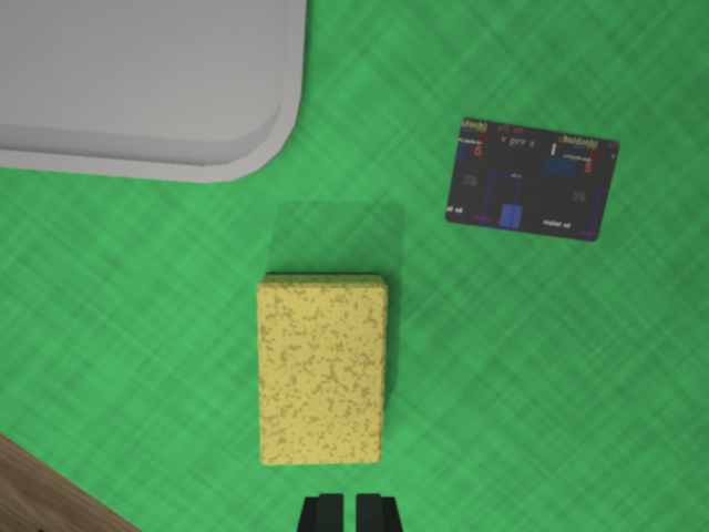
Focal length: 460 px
Depth comparison between the point at (600, 432) and the sponge at (321, 367): which is farther? Use a full sentence.
Answer: Depth comparison of the point at (600, 432) and the sponge at (321, 367): the farther is the point at (600, 432).
Give the depth of the card at (531, 180) relative to the camera. In centimeters, please. Use a full sentence.
Answer: The card at (531, 180) appears at a camera distance of 24.3 cm.
How far is the point at (113, 431) from where the picture was taken (centimeters)? Use a full sentence.
Answer: From the lens, the point at (113, 431) is about 25.6 cm away.
